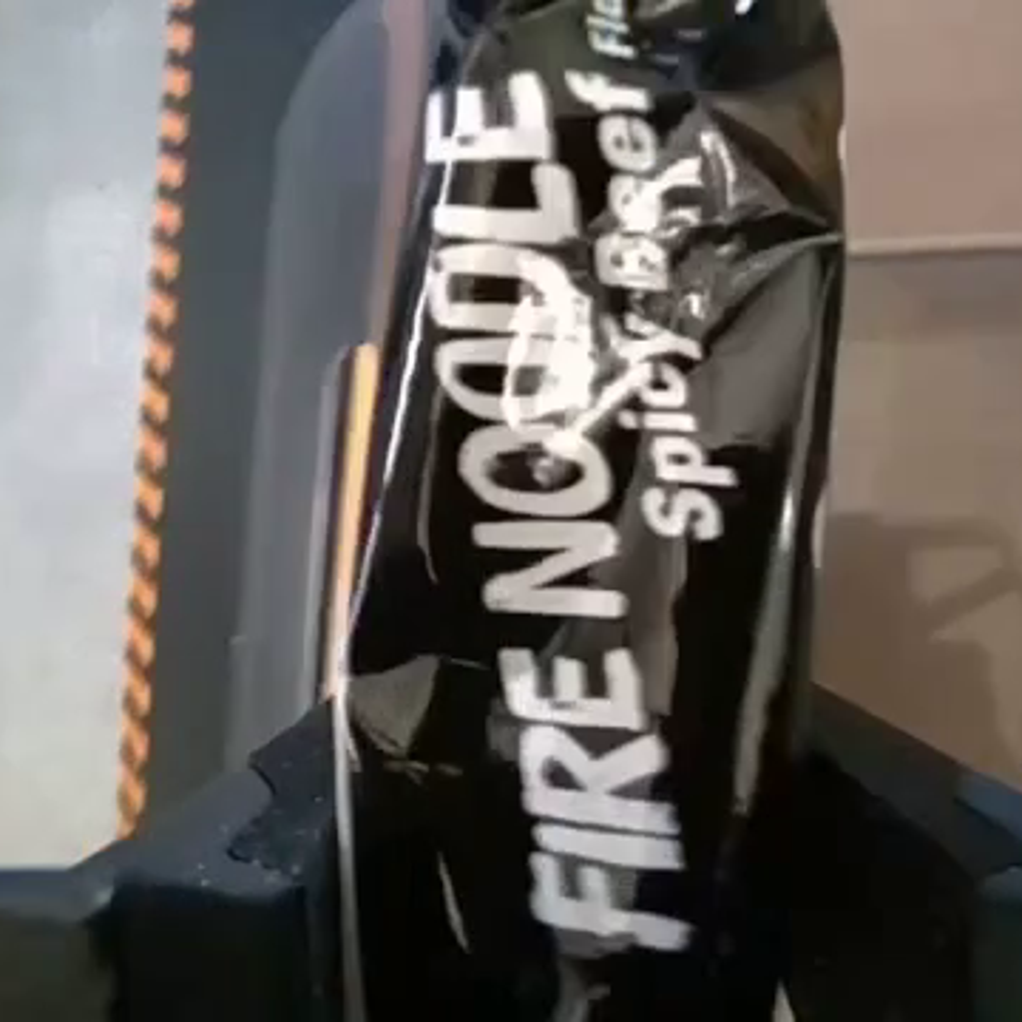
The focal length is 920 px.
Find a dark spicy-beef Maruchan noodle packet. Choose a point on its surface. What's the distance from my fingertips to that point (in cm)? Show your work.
Where the fingertips would meet: at (567, 680), depth ~ 11.0 cm
Dark spicy-beef Maruchan noodle packet: at (577, 637), depth ~ 6.6 cm
Ahead = object depth - fingertip depth = 6.6 - 11.0 = -4.4 cm
Right of the fingertips ~ -0.3 cm
Down from the fingertips ~ -1.1 cm
Distance = sqrt(ahead**2 + right**2 + down**2) = sqrt((-4.4)**2 + (-0.3)**2 + (-1.1)**2) = 4.5 cm
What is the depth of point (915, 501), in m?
0.15
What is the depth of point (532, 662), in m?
0.07
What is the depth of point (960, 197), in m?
0.15
